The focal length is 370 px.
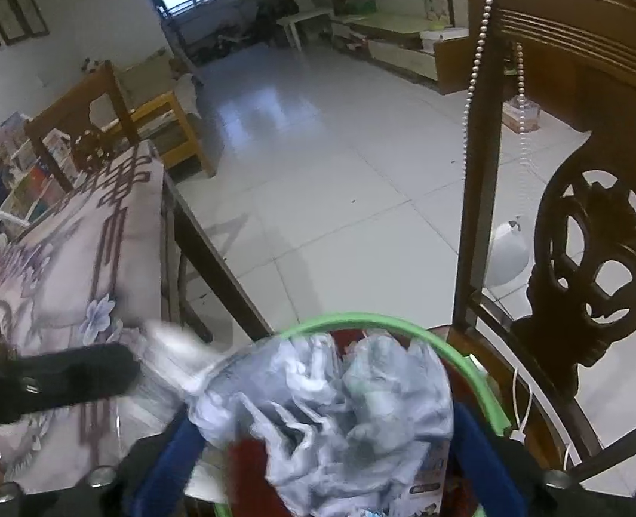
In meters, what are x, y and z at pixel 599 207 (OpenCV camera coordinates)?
(0.254, -0.057, 0.262)

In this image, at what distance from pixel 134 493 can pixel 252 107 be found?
3.076m

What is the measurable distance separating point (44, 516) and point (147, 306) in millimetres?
313

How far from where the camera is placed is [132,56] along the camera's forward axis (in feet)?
9.450

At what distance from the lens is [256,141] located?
7.480ft

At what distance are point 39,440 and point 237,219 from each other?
1514 millimetres

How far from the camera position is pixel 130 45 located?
9.215 ft

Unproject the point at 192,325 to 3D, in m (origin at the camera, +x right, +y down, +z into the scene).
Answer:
(-0.437, 0.222, 1.212)

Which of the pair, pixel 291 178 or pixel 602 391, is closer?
pixel 602 391

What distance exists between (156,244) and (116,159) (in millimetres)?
364

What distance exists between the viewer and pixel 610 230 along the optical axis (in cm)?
25.5

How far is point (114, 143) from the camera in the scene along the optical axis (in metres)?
1.120

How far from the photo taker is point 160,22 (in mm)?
2891

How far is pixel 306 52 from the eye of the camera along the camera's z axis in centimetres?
377.0

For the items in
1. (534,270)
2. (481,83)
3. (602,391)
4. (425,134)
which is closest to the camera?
(481,83)

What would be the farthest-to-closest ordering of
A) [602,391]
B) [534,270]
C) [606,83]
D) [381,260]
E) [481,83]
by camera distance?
[381,260] → [602,391] → [534,270] → [481,83] → [606,83]

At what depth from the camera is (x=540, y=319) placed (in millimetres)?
384

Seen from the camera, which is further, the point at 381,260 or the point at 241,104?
the point at 241,104

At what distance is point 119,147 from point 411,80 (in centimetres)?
203.8

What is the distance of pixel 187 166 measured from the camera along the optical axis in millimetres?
2342

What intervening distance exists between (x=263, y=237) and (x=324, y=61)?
2.570 m

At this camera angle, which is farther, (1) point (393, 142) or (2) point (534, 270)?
(1) point (393, 142)

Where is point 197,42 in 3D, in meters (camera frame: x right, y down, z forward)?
(-1.691, -3.124, 4.385)
